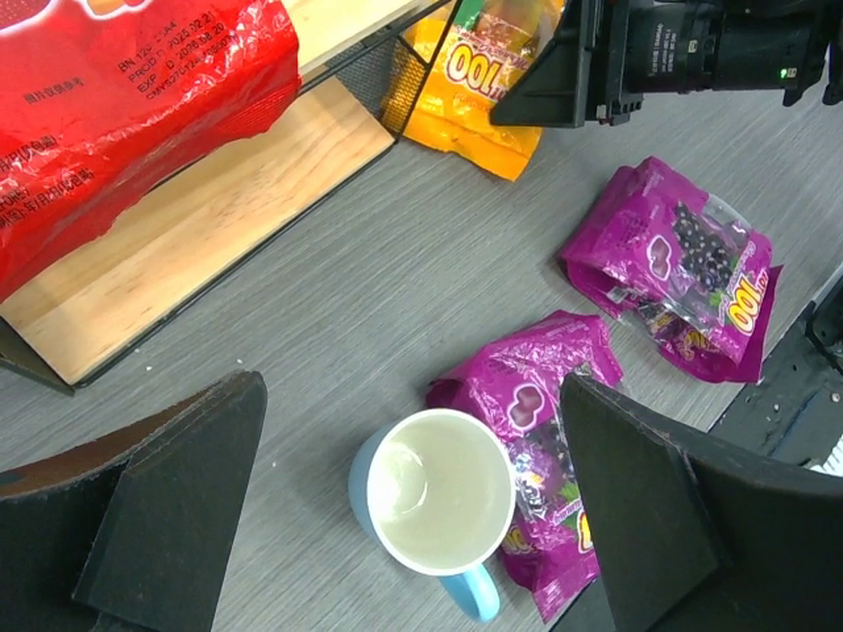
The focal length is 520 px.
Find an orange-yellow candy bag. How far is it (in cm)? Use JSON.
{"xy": [495, 38], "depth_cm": 40.0}
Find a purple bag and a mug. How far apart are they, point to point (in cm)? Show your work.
Purple bag: pixel (663, 253), depth: about 42.1 cm
Mug: pixel (431, 481), depth: about 34.7 cm
Gap in the image plane: about 25.1 cm
Depth gap = 42.1 - 34.7 = 7.4 cm
Distance = sqrt(gap in the image plane^2 + depth gap^2) = sqrt(25.1^2 + 7.4^2) = 26.2 cm
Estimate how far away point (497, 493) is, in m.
0.285
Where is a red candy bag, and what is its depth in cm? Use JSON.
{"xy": [121, 91], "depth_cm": 14.4}
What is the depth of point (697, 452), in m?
0.085
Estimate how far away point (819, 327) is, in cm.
52.7
